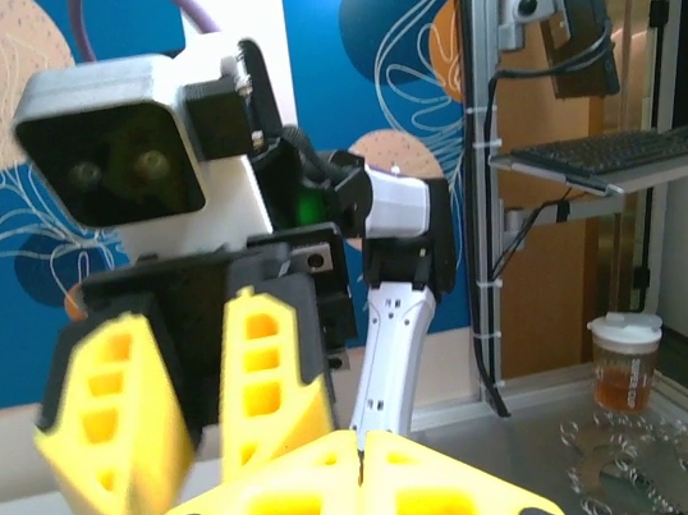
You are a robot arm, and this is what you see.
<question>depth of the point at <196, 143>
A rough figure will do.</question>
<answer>About 15 cm</answer>
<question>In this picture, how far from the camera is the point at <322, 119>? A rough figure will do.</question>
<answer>About 68 cm</answer>
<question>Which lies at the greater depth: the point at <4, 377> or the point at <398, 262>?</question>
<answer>The point at <4, 377></answer>
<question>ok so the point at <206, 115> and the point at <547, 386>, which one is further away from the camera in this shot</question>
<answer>The point at <547, 386></answer>
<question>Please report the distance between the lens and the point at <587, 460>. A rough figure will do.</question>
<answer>About 63 cm</answer>
